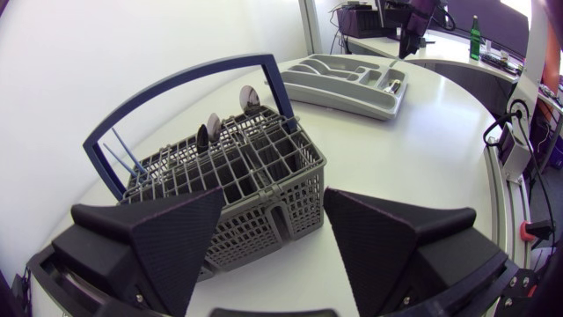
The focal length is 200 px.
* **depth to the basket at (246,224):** 7.1 inches
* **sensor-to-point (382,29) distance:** 40.7 inches
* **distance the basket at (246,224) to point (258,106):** 5.8 inches
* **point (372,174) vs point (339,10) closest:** point (372,174)
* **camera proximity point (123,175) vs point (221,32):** point (123,175)
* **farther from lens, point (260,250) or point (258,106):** point (258,106)
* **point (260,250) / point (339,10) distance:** 56.3 inches
